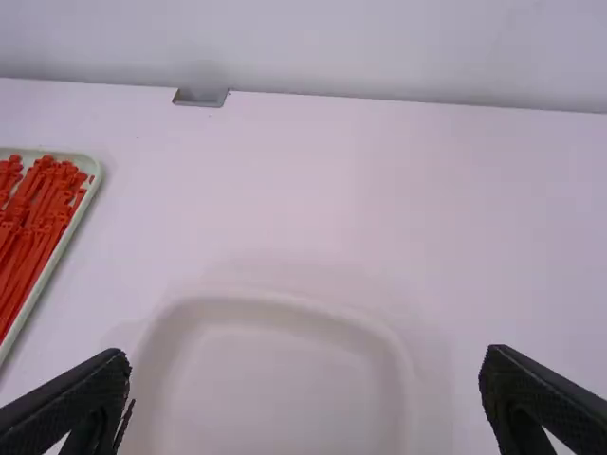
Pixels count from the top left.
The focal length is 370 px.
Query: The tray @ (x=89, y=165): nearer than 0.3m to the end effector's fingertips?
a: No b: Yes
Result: a
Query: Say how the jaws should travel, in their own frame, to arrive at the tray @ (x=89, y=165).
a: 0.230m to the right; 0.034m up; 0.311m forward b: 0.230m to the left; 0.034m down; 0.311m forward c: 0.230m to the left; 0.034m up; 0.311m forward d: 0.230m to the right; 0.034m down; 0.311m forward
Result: b
